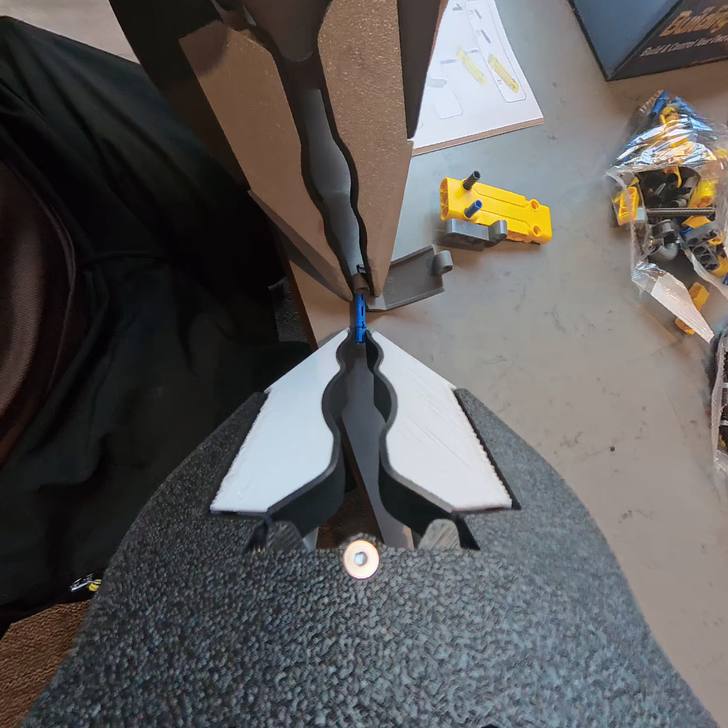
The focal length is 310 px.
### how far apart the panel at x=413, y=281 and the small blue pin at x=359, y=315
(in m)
0.034m or so.

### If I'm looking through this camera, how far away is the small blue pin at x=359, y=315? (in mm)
Somewhere near 147mm.

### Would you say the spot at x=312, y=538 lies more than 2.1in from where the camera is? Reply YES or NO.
YES.

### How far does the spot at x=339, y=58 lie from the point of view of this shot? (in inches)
Close to 3.7in.

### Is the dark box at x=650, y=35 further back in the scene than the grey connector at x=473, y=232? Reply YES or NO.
YES.

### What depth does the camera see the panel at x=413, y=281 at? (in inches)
Its depth is about 6.1in.

